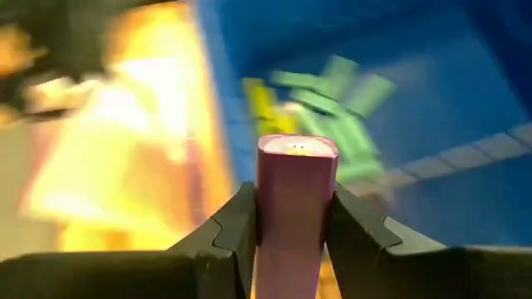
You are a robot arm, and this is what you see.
- the pale green block seen at <377, 88> actual length: 76 mm.
- width across the pale green block seen at <377, 88>: 45 mm.
- front-most of the purple block seen at <298, 158>, the pale green block seen at <377, 88>: The purple block.
